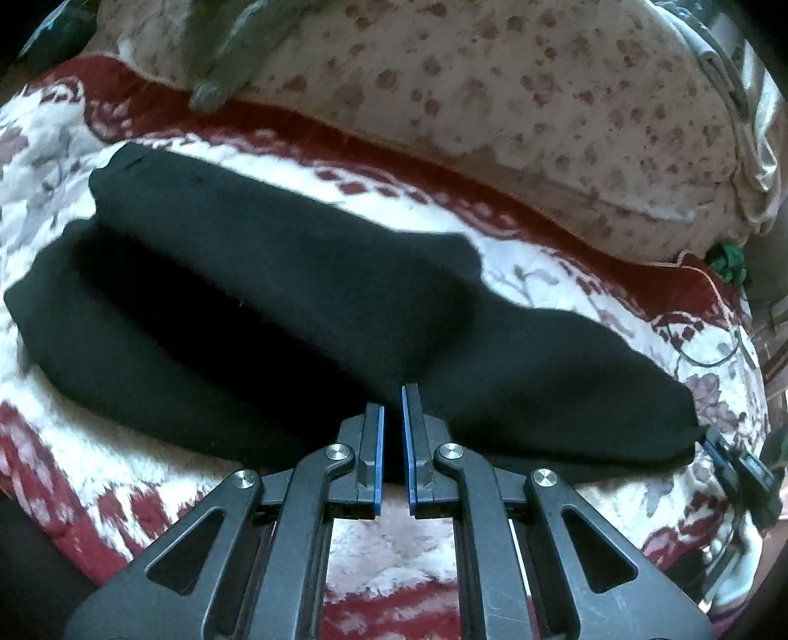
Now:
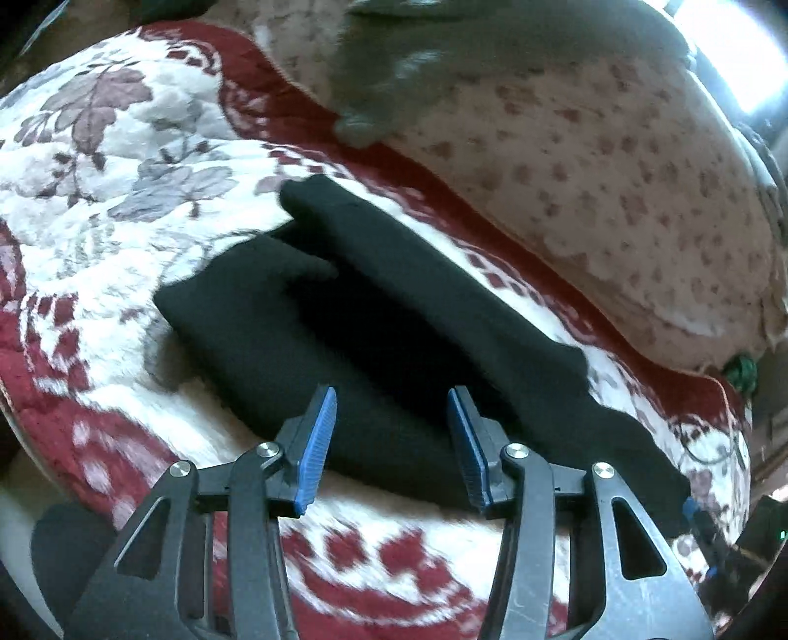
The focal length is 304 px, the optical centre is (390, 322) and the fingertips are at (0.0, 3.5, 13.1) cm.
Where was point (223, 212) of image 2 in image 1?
[70, 215]
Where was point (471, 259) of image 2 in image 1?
[322, 175]
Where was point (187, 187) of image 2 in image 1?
[56, 205]
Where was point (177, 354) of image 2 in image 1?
[24, 347]
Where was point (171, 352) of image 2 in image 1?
[23, 346]
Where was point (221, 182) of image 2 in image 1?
[80, 190]
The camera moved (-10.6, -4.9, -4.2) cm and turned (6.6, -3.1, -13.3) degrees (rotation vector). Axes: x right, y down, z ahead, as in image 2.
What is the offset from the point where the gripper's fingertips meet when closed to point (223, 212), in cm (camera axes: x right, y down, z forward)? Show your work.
Same point in image 1: (70, 215)
Lens distortion: too large to triangulate
Depth ≈ 20.9 cm
Right of the camera ≈ -13.6 cm
Down from the camera ≈ -9.0 cm
Offset = (right, down, depth) - fingertips = (-13.6, -9.0, 20.9) - (0.0, 3.5, 13.1) = (-13.6, -12.5, 7.8) cm
Between the fingers? no
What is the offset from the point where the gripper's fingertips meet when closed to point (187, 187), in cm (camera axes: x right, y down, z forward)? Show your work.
Same point in image 1: (56, 205)
Lens distortion: too large to triangulate
Depth ≈ 21.5 cm
Right of the camera ≈ -18.9 cm
Down from the camera ≈ -12.6 cm
Offset = (right, down, depth) - fingertips = (-18.9, -12.6, 21.5) - (0.0, 3.5, 13.1) = (-18.9, -16.1, 8.4) cm
Between the fingers? no
